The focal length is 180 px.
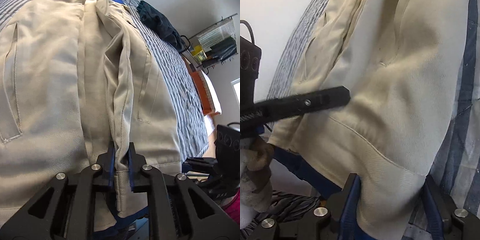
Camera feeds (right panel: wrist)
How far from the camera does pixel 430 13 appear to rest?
9.7cm

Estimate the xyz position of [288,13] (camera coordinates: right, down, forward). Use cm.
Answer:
(-28.0, -39.2, 55.0)

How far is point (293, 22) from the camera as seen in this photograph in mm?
566

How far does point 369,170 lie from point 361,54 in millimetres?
101

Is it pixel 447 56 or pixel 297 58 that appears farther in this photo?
pixel 297 58

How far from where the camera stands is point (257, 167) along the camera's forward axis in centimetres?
17.5

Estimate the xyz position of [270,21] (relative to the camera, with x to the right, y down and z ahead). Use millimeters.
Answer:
(-337, -354, 529)

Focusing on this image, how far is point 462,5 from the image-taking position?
92 mm

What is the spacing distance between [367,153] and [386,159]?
0.017 metres

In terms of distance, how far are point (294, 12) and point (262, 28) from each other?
5.30 inches

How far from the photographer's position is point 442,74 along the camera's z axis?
0.304ft

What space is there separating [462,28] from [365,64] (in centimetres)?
8.6

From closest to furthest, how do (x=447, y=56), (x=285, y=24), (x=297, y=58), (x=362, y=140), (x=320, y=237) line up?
(x=320, y=237), (x=447, y=56), (x=362, y=140), (x=297, y=58), (x=285, y=24)

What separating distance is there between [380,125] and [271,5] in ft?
2.280

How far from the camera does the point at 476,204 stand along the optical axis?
75 millimetres

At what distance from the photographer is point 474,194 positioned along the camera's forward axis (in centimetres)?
7.8

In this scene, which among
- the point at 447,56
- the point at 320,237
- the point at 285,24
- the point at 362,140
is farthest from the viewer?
the point at 285,24

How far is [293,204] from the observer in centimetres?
43.8

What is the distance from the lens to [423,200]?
0.094 metres

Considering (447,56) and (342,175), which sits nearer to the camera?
(447,56)

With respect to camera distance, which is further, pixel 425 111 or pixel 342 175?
pixel 342 175

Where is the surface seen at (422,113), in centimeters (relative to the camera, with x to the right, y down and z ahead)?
(3.4, -0.4, 9.5)

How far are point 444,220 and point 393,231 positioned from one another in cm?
5.1
